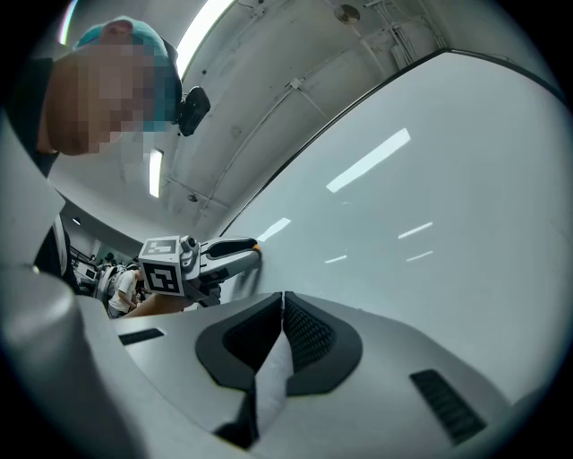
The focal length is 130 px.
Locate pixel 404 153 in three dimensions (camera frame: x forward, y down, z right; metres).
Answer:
(0.103, -0.077, 0.121)

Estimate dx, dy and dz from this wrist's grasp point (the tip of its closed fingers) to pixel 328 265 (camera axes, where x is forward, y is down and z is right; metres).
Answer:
(0.027, -0.014, 0.050)

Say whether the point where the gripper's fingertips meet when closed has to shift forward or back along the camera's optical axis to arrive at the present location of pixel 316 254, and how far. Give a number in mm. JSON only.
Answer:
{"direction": "forward", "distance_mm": 45}

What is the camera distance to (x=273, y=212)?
11.22 inches

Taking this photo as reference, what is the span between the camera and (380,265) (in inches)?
3.66

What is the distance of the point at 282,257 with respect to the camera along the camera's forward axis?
0.654ft

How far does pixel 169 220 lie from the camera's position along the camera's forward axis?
2.97m

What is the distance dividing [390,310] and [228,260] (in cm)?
21.6

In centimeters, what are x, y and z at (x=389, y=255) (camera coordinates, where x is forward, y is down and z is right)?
(9.0, 2.2, 8.2)

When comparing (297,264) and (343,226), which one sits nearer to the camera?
(343,226)

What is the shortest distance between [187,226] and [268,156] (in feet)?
10.21

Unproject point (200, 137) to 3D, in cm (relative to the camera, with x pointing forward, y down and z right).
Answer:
(159.5, -135.4, -129.6)

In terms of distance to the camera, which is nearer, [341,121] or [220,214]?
[341,121]

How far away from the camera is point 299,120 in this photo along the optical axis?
1249 mm

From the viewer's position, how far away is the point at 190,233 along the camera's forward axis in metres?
3.29

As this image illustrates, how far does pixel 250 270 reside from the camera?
0.877 feet

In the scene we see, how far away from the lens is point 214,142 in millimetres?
1683

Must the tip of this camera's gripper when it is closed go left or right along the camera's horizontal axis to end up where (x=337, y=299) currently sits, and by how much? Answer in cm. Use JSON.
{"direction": "right", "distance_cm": 5.3}

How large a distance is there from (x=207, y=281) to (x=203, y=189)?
2.77m

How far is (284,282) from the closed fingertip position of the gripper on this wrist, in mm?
71

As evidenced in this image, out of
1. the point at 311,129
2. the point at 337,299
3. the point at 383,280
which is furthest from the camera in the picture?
the point at 311,129

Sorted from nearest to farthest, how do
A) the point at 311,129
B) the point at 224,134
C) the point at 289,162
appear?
the point at 289,162 → the point at 311,129 → the point at 224,134

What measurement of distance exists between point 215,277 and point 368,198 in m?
0.25

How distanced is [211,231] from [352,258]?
377.4cm

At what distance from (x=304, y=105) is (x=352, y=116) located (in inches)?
54.07

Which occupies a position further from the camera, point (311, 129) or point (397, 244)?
point (311, 129)

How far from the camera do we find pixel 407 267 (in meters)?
0.08
